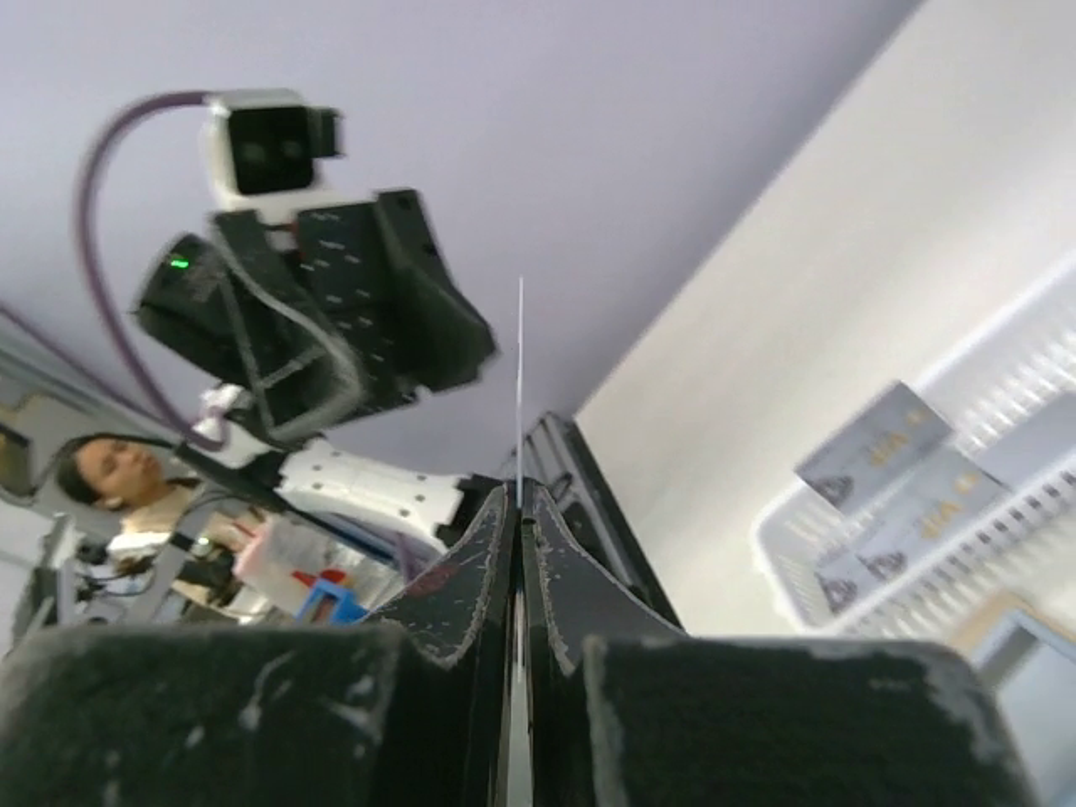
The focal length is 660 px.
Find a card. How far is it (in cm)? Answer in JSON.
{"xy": [898, 429], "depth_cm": 40.6}
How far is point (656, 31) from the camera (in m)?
0.721
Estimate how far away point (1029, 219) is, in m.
0.445
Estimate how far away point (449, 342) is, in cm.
28.3
